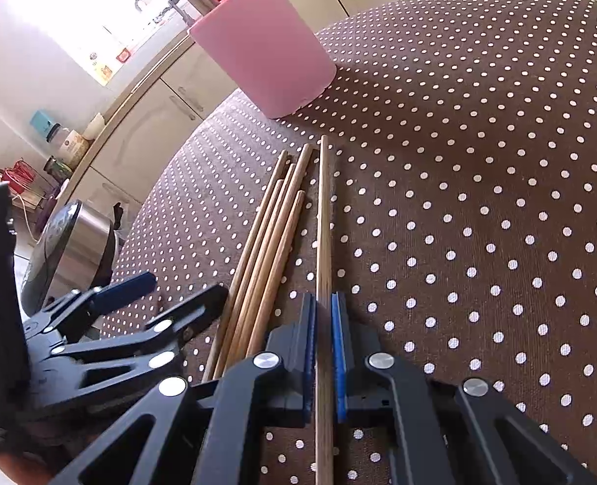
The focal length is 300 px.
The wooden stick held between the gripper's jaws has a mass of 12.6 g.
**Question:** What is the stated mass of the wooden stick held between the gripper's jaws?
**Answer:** 12.6 g

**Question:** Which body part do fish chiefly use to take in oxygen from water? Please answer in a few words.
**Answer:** Their gills

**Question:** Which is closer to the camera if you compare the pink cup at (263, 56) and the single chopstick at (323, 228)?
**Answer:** The single chopstick.

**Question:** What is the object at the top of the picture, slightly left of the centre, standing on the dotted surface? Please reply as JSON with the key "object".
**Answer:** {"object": "pink cup"}

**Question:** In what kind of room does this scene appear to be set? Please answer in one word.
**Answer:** Kitchen

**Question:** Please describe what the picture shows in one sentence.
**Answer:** A black gripper holds a thin wooden stick upright in the view, beside several similar sticks lying on a brown surface with white dots, with a pink container and kitchen cabinets beyond.

